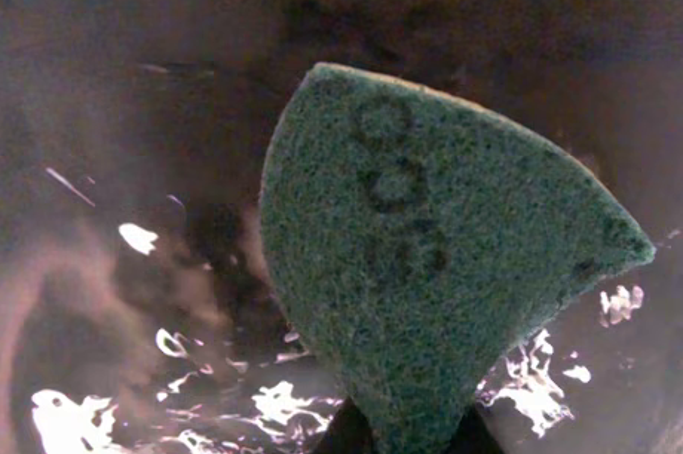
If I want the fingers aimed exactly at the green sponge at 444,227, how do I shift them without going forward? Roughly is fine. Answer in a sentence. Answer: The offset is 1 centimeter to the right and 4 centimeters up.
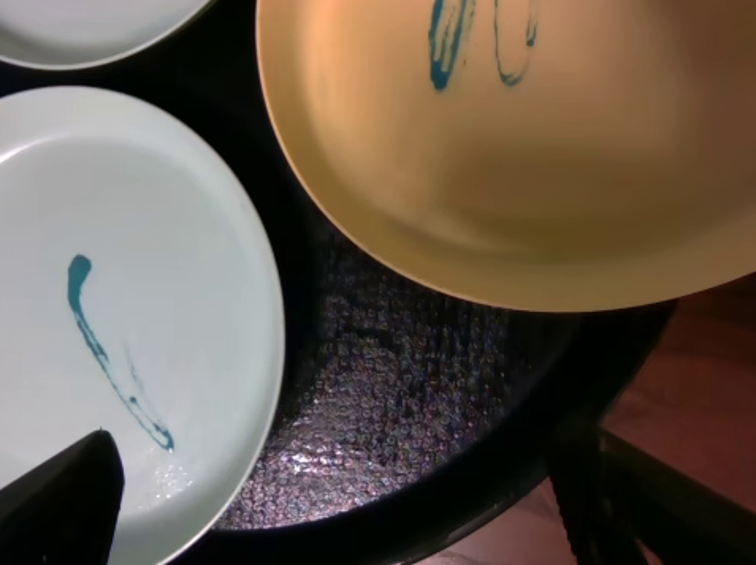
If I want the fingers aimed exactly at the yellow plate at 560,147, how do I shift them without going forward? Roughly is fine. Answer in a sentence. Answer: The offset is 7 centimeters to the right and 4 centimeters up.
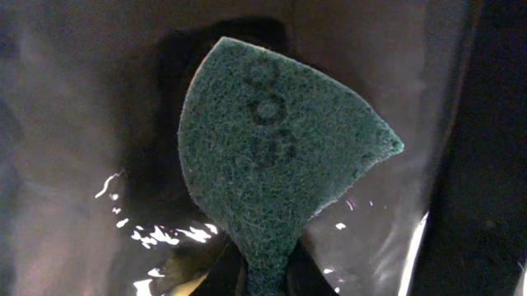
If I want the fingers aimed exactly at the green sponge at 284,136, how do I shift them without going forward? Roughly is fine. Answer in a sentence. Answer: The offset is 1 centimeter to the right and 4 centimeters up.
